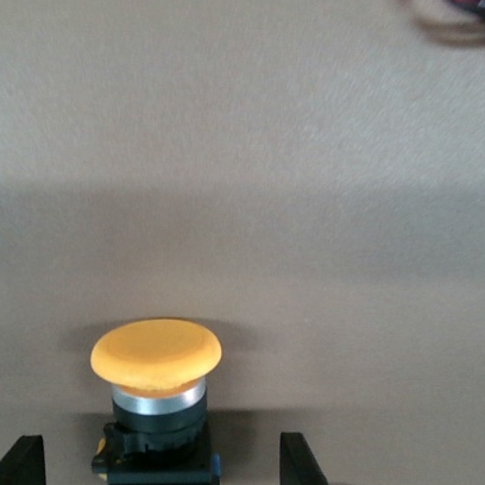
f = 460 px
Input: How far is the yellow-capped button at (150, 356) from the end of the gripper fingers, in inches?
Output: Roughly 2 in
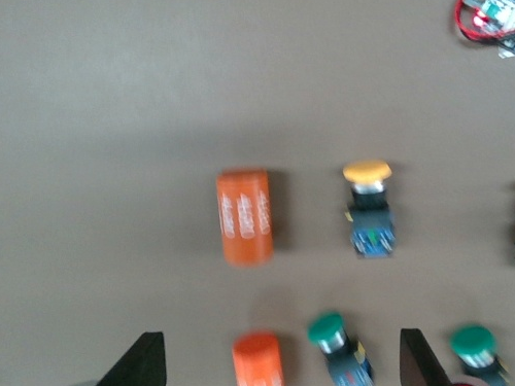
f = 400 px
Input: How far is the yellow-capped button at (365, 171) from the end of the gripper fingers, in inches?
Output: Roughly 8 in
